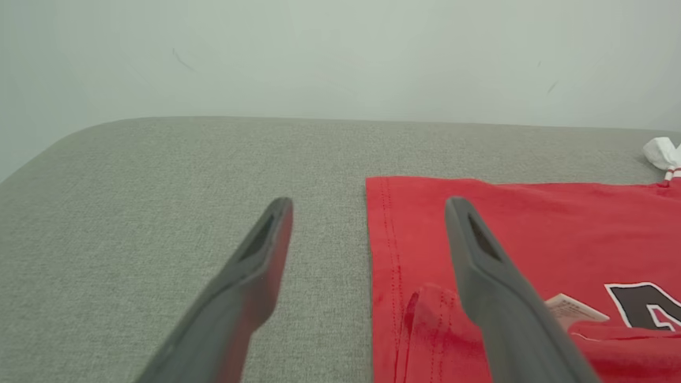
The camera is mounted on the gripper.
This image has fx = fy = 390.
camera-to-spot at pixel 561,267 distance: 22.9 cm
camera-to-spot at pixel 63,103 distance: 59.0 cm
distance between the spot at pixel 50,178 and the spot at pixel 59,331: 18.5 cm
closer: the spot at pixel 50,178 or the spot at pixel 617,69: the spot at pixel 50,178
